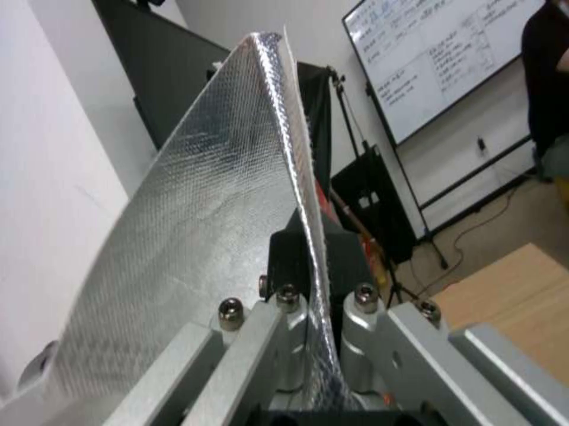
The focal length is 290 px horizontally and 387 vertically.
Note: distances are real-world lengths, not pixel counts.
Input: what is distance between point x=456, y=194 and point x=155, y=31
Output: Point x=155, y=31 lies at a distance from point x=456, y=194 of about 2.59 m.
Input: How far are point x=372, y=68 and point x=427, y=154 from each other?
Output: Going straight from point x=372, y=68 to point x=427, y=154 covers 0.81 m.
Input: Work out how far point x=482, y=142 is from point x=72, y=258.
Output: In the real scene, point x=482, y=142 and point x=72, y=258 are separated by 2.90 m, point to point.
